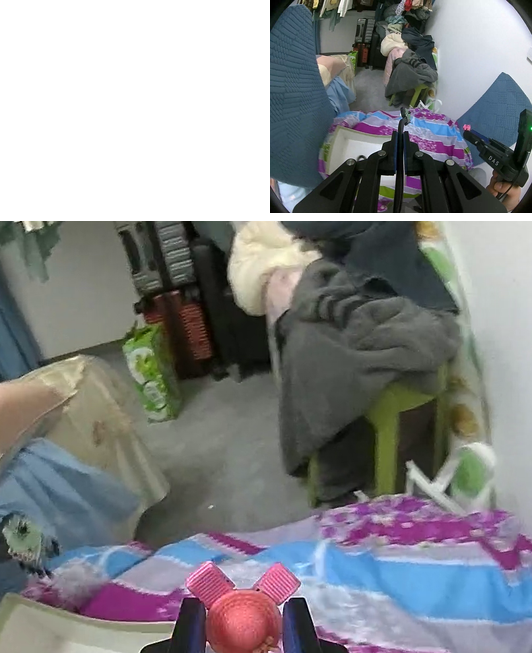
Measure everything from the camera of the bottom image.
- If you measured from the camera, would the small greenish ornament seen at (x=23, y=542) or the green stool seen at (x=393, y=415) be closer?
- That would be the small greenish ornament.
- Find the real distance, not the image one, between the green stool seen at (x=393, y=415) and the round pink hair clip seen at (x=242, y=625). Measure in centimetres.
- approx 67.6 centimetres
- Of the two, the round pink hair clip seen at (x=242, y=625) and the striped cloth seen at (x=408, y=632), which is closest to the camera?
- Pretty sure it's the round pink hair clip.
